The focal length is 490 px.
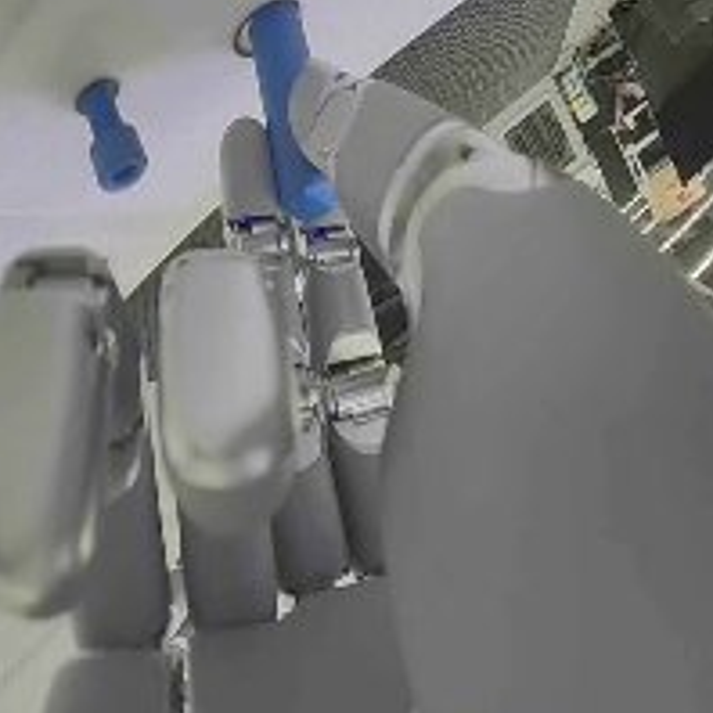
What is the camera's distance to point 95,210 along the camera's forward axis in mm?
157

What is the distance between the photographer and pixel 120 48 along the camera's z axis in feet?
0.329

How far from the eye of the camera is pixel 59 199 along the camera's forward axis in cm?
13.7

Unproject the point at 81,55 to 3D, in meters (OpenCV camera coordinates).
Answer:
(-0.064, -0.051, 0.094)

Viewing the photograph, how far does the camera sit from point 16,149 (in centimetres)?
10.4

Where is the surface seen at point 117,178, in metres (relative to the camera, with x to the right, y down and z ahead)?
(-0.059, -0.032, 0.108)

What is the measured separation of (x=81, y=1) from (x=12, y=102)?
2.6 centimetres

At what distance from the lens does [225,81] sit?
0.140m

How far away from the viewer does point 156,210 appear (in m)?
0.189

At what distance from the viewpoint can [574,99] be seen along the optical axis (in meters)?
2.686

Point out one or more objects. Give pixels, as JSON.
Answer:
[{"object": "blue peg", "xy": [279, 102]}]

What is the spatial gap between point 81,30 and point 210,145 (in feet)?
0.278

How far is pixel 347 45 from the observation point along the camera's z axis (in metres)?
0.164
